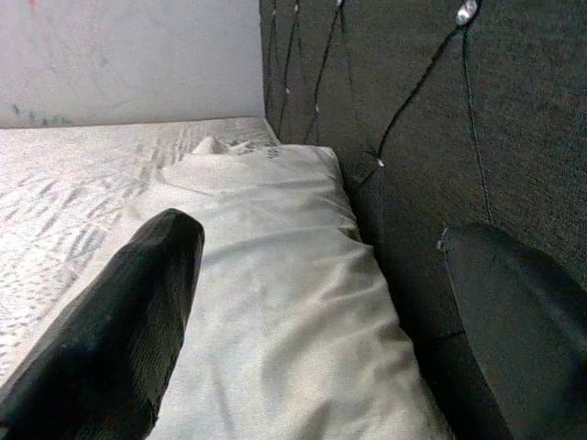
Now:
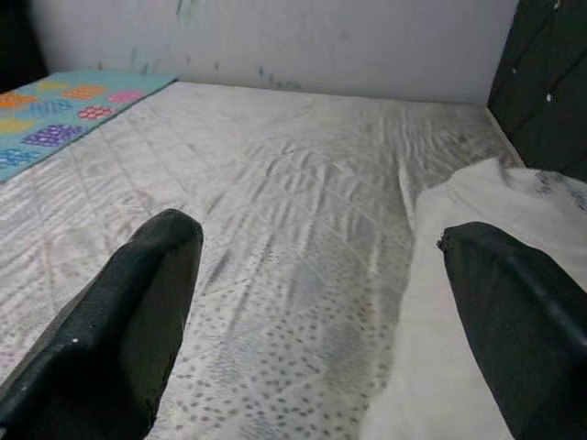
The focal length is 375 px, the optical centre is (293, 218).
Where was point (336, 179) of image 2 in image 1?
[79, 200]
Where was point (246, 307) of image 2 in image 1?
out of view
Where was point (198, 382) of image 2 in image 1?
out of view
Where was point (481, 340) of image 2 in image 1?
on the gripper
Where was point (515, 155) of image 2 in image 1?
hidden
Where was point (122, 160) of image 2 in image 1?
out of view
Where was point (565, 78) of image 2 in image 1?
[289, 68]
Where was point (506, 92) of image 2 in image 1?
[270, 97]
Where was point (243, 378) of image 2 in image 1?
out of view
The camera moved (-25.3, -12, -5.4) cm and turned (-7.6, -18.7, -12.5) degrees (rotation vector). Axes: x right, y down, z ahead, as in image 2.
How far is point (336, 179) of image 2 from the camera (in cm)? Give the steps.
Match in image 1: (79, 200)
Lens distortion: small
With the camera's turn undone = (79, 200) rotated by (7.6, 18.7, 12.5) degrees = (230, 125)
Parallax in x = 230 - 336 = -106 px
Pixels from centre = 230 - 293 = -63 px
Depth = (focal length × move right - pixels from centre × move ahead) / parallax = (375 × (-25.3) - (-63) × (-5.4)) / (-106) = (-9487.5 - 340.2) / (-106) = -9827.7 / (-106) = 92.7 cm
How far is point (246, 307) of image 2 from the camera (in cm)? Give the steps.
Match in image 1: out of view, so can't triangulate
Depth by eye ≈ 58.7 cm
